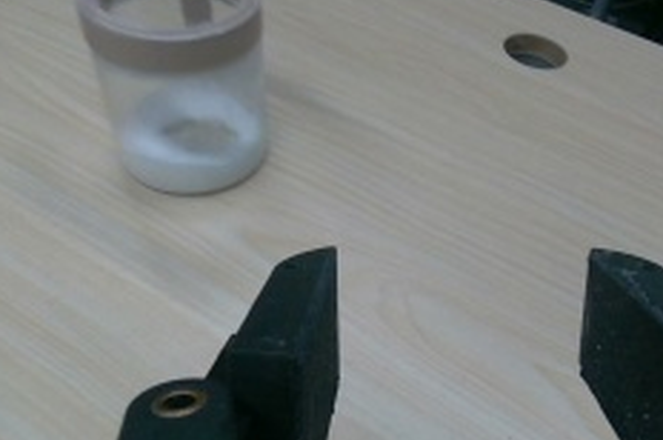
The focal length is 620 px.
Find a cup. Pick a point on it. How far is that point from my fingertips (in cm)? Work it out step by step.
Where the fingertips would meet: pixel (456, 292), depth ~ 11.2 cm
Cup: pixel (175, 61), depth ~ 26.6 cm
Forward = object depth - fingertip depth = 26.6 - 11.2 = 15.4 cm
Right of the fingertips ~ -10.8 cm
Down from the fingertips ~ -9.0 cm
Straight-line distance = sqrt(forward**2 + right**2 + down**2) = sqrt(15.4**2 + (-10.8)**2 + (-9.0)**2) = 20.9 cm
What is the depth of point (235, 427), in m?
0.064
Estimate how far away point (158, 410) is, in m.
0.066
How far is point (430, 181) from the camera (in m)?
0.354
